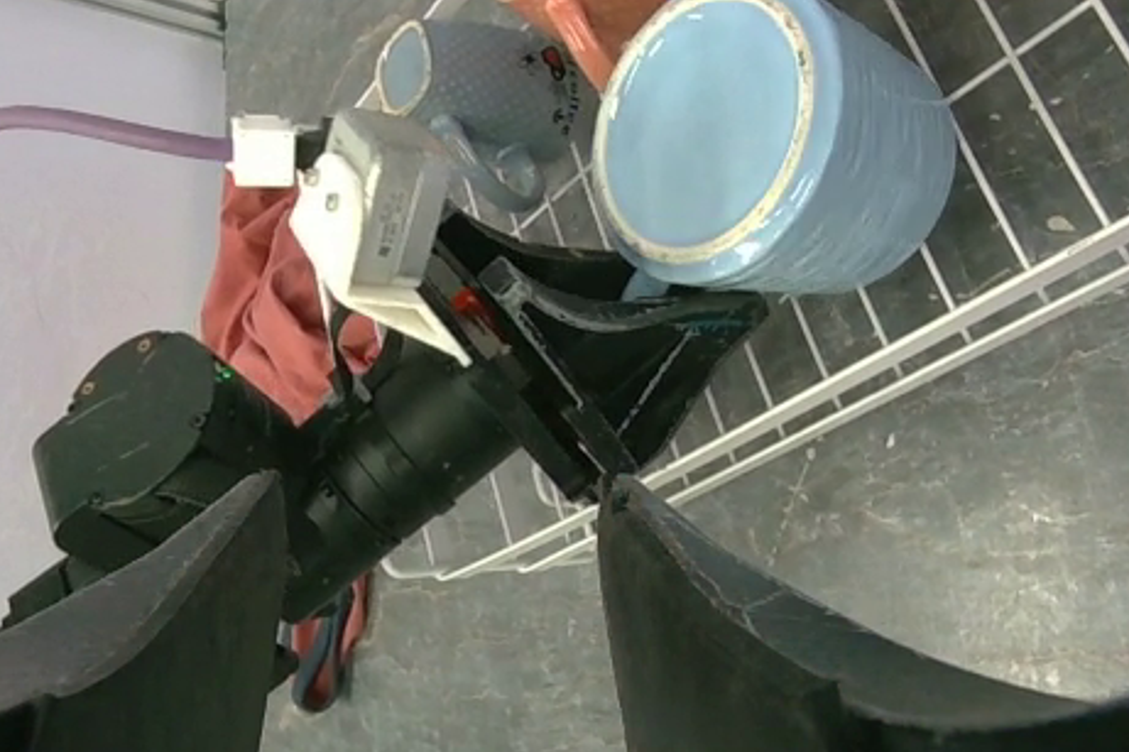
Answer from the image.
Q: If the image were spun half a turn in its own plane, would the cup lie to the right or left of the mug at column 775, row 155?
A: right
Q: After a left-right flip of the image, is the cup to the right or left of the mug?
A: right
